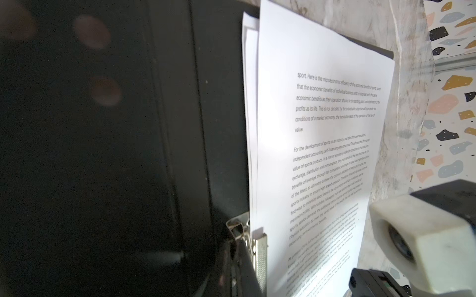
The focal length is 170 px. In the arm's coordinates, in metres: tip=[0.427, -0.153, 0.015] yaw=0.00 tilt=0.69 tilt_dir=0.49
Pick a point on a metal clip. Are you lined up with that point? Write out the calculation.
Metal clip: at (259, 247)
Spot straight below the gripper: (229, 248)
Error right in the image ≈ 0.023 m
Error up in the image ≈ -0.009 m
Image right, in the arm's axes = (cos(yaw), sin(yaw)) = (cos(0.00), sin(0.00)) = (1.000, 0.000)
Image up, in the arm's axes = (-sin(yaw), cos(yaw)) = (0.000, 1.000)
Move = error right × image right + error up × image up = 0.023 × (1.000, 0.000) + (-0.009) × (0.000, 1.000) = (0.023, -0.009) m
Target = tip + move = (0.427, -0.153) + (0.023, -0.009) = (0.450, -0.162) m
Length of the move = √(0.023² + (-0.009)²) = 0.025 m
Lined up (within 0.02 m)? 0.025 ≥ 0.02, so no
